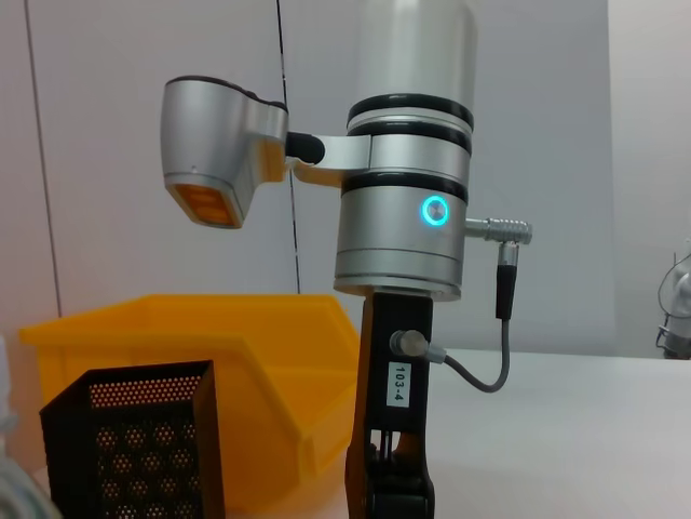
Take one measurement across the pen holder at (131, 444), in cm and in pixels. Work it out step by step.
Actual span: about 9.1 cm
Opposite edges: (45, 452), (219, 438)
Apparent span = sqrt((219 - 45)^2 + (452 - 438)^2) = 175 px
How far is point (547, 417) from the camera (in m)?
0.557
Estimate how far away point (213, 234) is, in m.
0.728
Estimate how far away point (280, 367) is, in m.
0.530
